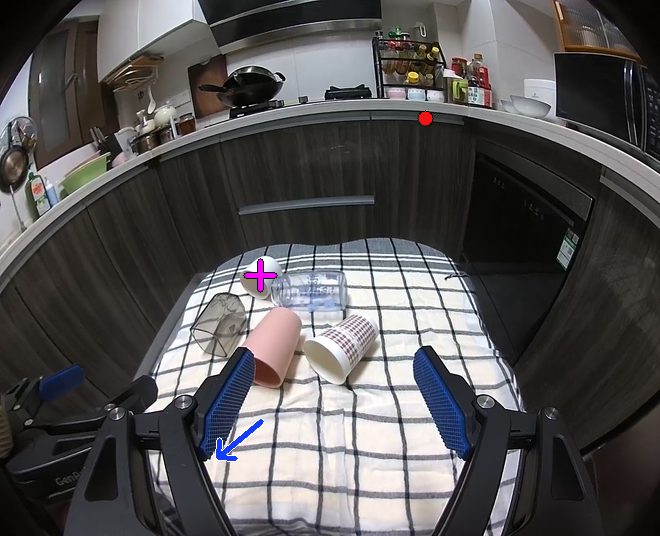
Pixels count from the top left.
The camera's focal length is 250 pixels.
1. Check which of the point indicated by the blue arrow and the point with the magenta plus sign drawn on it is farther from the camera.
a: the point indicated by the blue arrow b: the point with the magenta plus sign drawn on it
b
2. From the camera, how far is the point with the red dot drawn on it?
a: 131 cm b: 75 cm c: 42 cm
b
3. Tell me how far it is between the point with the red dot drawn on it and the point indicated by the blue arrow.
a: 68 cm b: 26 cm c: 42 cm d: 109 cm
d
